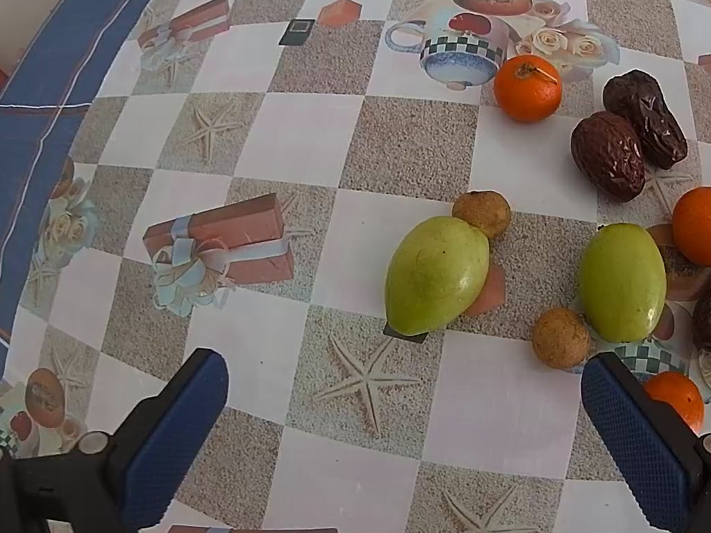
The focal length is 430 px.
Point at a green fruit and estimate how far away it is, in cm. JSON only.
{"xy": [623, 278], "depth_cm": 15.4}
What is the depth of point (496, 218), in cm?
18.5
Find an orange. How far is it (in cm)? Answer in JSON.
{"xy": [707, 228], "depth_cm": 16.0}
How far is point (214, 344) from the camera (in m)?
0.202
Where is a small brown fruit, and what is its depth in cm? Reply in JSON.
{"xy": [484, 209], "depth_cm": 18.6}
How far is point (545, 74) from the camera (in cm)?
19.2
